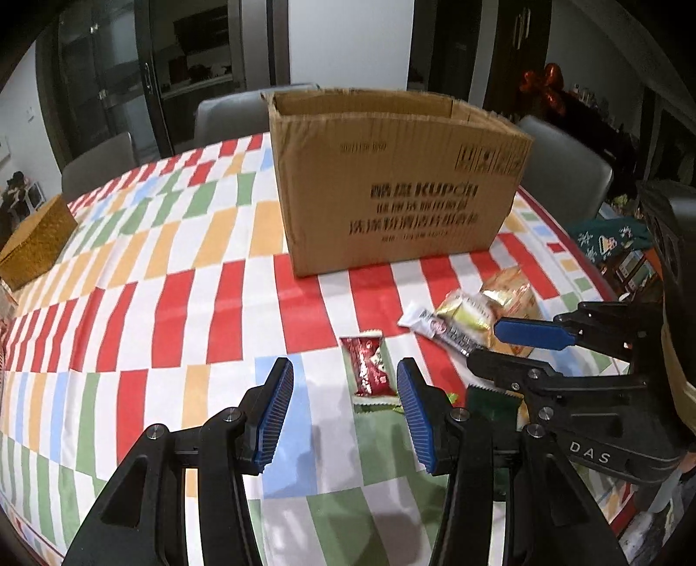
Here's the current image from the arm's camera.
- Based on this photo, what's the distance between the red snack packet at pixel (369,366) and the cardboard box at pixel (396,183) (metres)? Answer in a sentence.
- The red snack packet at pixel (369,366) and the cardboard box at pixel (396,183) are 0.138 m apart.
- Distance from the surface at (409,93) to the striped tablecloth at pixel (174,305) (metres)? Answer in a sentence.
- The distance from the striped tablecloth at pixel (174,305) to the surface at (409,93) is 0.356 m.
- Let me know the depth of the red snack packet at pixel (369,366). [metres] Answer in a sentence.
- The red snack packet at pixel (369,366) lies at roughly 0.184 m from the camera.
